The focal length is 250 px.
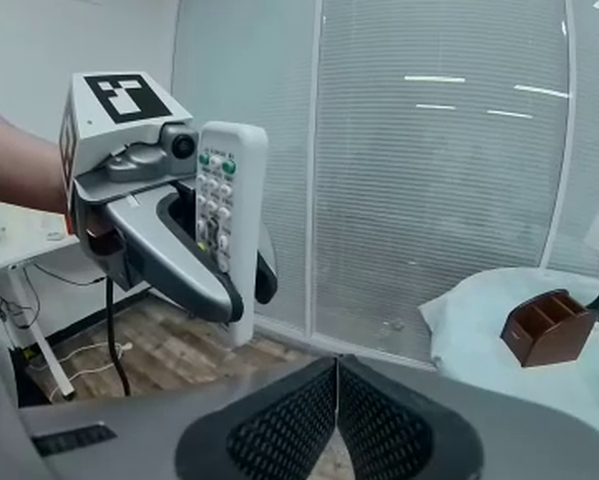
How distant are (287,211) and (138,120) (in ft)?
3.78

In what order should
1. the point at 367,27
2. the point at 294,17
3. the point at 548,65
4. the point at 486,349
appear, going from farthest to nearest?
1. the point at 294,17
2. the point at 367,27
3. the point at 548,65
4. the point at 486,349

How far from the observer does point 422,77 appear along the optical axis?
82.9 centimetres

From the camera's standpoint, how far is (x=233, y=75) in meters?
1.24

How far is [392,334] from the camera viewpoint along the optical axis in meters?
1.23

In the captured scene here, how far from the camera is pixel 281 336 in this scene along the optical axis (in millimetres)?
1532

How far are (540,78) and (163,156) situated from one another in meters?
1.23

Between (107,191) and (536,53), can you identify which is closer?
(107,191)

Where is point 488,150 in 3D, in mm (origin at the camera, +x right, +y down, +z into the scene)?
(735, -355, 782)

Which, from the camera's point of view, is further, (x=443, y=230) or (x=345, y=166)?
(x=345, y=166)

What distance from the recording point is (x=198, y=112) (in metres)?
1.43

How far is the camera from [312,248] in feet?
4.26

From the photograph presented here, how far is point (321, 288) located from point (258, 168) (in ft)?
4.20

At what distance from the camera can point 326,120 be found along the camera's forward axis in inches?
42.40

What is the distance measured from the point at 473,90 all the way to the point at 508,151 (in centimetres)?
28.4

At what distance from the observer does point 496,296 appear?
589mm

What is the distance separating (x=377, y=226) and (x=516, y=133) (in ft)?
2.34

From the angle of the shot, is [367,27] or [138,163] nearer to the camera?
[138,163]

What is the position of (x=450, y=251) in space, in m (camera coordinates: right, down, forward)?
(0.648, 0.055, 0.961)

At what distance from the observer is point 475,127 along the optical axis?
783 mm

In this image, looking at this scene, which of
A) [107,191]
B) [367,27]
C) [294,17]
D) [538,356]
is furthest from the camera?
[294,17]

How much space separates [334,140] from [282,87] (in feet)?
1.26

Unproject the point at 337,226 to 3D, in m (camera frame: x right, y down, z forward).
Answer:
(0.183, -0.064, 1.196)
